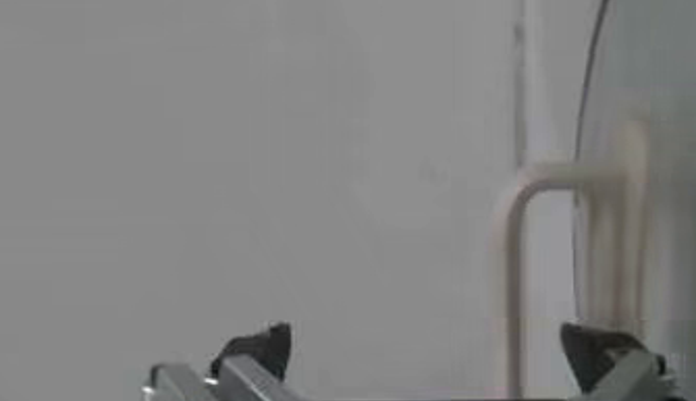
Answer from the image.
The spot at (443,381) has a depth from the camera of 544 millimetres.
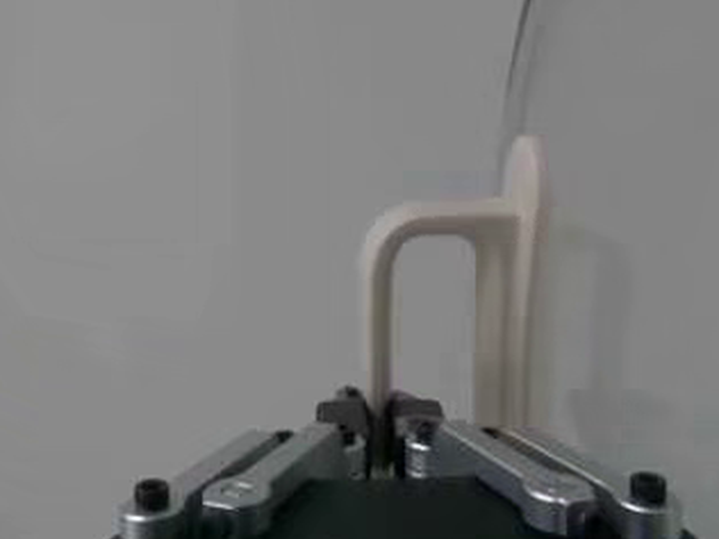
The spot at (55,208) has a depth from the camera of 520 millimetres.
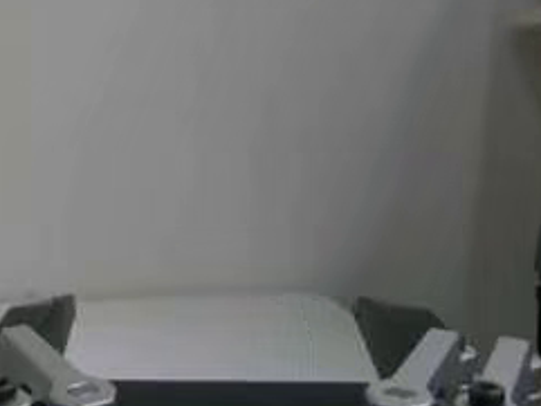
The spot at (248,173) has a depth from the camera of 737 millimetres.
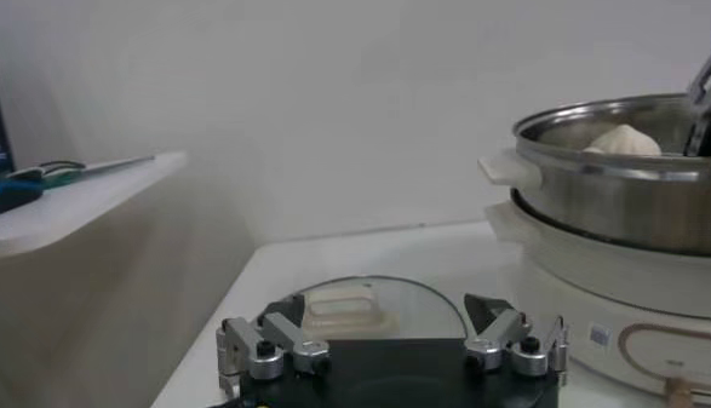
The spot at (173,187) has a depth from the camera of 753 millimetres.
